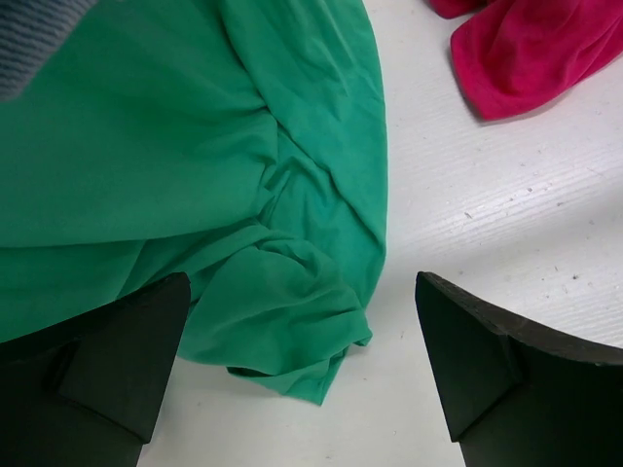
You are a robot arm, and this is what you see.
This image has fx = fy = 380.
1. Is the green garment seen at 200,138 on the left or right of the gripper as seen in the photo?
left
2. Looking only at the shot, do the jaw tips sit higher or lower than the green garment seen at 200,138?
lower
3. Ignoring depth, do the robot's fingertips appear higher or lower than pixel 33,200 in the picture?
lower
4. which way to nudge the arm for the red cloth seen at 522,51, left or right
right
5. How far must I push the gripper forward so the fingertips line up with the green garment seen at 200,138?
13cm
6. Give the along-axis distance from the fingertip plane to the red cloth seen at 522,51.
18cm
